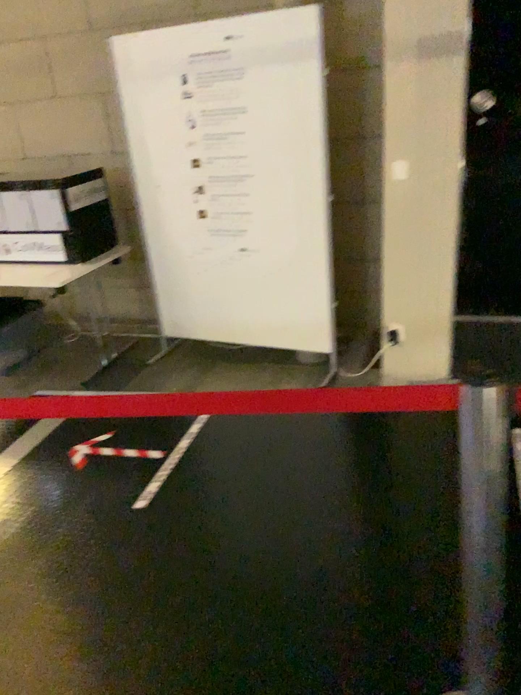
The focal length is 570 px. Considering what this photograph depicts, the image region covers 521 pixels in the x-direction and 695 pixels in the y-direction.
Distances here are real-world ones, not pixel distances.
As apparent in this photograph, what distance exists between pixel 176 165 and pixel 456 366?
190cm

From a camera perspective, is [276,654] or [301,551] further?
[301,551]

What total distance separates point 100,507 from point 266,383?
1.29m

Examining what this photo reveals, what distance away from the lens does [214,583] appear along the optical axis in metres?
1.93

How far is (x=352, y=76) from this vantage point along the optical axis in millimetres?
3305

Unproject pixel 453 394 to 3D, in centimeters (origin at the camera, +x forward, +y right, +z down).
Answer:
(97, 33, 9)

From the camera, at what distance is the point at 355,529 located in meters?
2.07

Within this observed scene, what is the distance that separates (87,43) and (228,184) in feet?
5.23

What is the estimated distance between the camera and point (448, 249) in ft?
8.82

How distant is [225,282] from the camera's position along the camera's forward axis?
11.4 ft

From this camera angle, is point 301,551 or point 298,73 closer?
point 301,551

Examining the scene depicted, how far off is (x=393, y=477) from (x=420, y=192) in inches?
50.8

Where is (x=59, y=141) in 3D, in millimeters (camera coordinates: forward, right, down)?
(4137, -1438, -1432)

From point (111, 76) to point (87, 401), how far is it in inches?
122

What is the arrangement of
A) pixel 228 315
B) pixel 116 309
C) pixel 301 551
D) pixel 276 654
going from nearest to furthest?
pixel 276 654 → pixel 301 551 → pixel 228 315 → pixel 116 309

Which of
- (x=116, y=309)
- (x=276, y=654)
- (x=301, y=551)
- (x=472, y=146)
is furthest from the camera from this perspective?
(x=116, y=309)

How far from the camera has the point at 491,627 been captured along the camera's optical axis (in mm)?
1562

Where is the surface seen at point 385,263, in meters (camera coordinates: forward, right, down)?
(2.79, 0.61, -0.37)

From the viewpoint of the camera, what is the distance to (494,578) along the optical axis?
1532 mm

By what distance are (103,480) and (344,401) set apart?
196cm

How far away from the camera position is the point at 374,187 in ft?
8.96

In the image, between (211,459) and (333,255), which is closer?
(211,459)

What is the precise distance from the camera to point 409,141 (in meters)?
2.56
